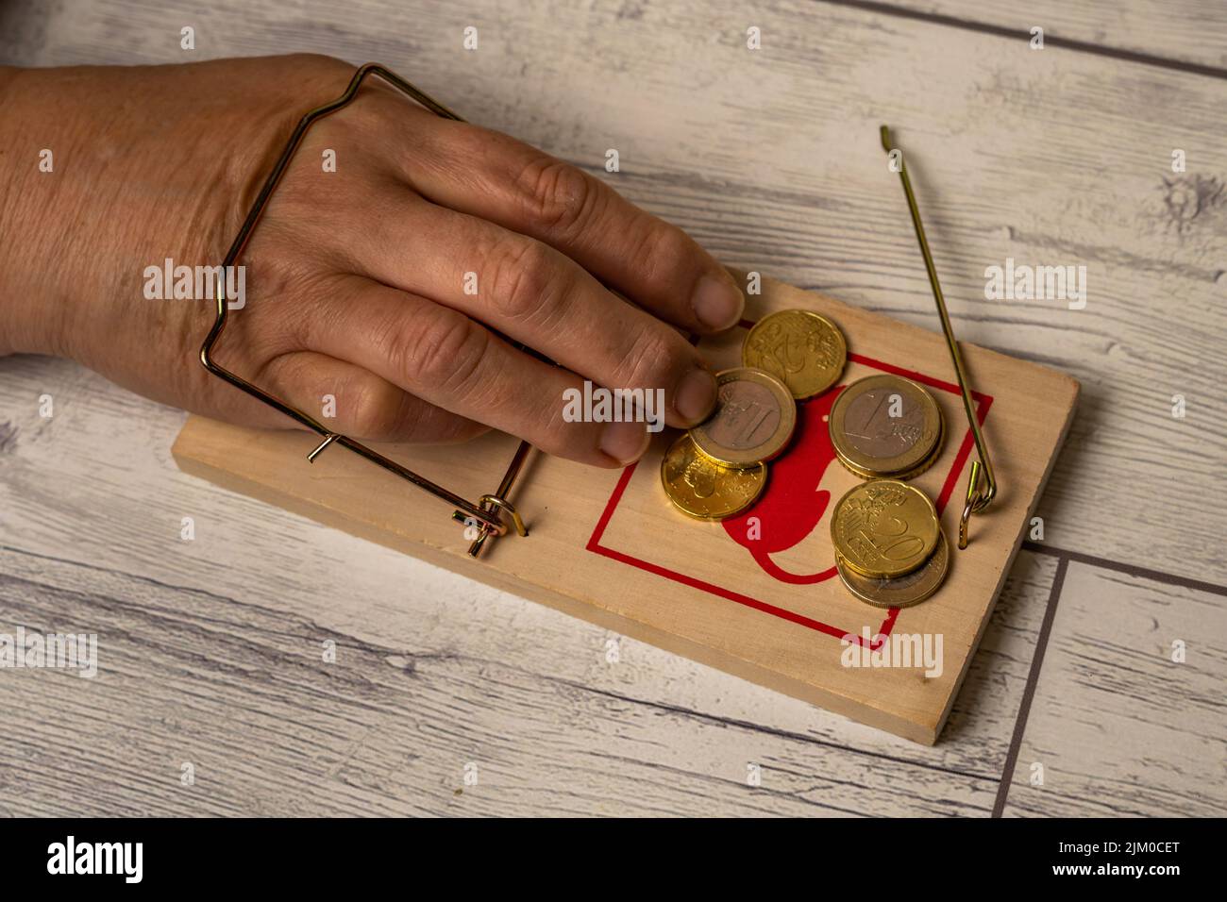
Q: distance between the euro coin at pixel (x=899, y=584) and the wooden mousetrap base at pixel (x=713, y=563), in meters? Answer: approximately 0.038 m
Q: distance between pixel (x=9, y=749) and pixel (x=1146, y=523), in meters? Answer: approximately 0.247 m
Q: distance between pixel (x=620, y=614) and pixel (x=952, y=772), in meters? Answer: approximately 0.075 m
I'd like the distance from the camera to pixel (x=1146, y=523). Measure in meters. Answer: approximately 0.380 m
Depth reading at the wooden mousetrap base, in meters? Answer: approximately 0.372 m
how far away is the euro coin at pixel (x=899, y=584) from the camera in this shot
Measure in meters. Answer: approximately 0.362 m
